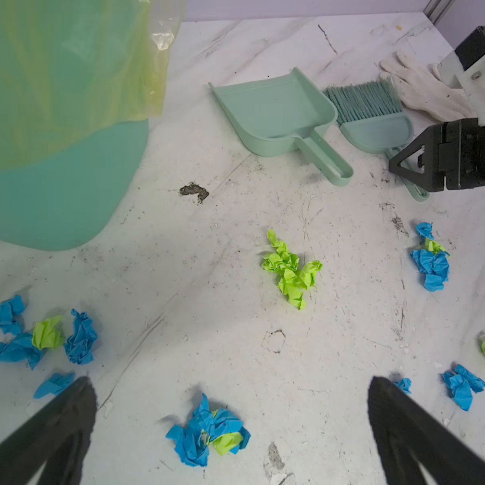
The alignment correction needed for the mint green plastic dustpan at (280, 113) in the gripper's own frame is 6.9 centimeters right and 6.3 centimeters up.
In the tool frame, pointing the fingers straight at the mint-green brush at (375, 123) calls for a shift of 21.3 centimeters right and 4.9 centimeters up.
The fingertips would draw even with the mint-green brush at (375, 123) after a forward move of 36.9 centimeters.
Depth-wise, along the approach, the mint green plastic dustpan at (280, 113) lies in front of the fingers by 34.8 centimeters.
